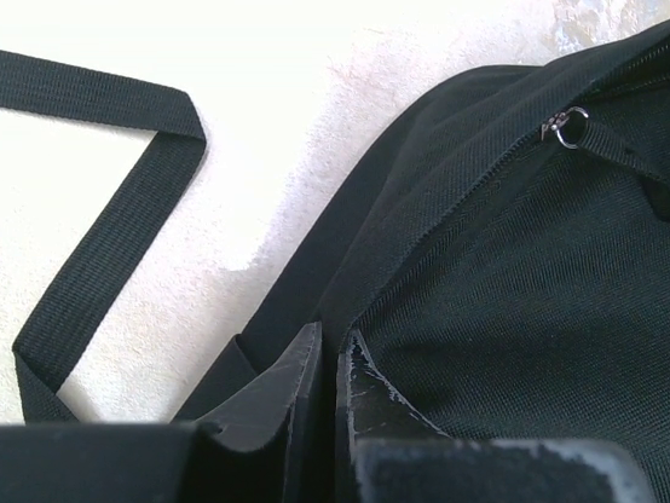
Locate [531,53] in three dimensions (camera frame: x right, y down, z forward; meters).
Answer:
(0.108, -0.108, 0.253)

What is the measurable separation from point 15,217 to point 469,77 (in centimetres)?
21.6

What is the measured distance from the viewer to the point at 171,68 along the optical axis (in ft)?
0.731

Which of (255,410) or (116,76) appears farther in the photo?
(116,76)

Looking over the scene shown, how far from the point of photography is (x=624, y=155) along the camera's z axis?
15.9cm

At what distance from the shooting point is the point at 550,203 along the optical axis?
0.167m

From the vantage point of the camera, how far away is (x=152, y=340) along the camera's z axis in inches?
8.42

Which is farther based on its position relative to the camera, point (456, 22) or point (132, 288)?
point (456, 22)

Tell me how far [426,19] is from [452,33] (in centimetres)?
1.6

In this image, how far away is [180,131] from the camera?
22.0 centimetres

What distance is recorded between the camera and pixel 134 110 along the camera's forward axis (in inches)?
8.58

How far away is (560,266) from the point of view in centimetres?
16.4

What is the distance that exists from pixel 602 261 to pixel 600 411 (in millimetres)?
52

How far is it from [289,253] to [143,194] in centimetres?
7.1

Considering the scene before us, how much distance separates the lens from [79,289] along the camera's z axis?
211 millimetres

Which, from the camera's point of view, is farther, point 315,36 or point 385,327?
point 315,36

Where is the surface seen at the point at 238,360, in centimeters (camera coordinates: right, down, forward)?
(-4.1, 4.7, 20.3)

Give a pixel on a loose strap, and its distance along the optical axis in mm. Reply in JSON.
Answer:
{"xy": [108, 232], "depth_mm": 214}
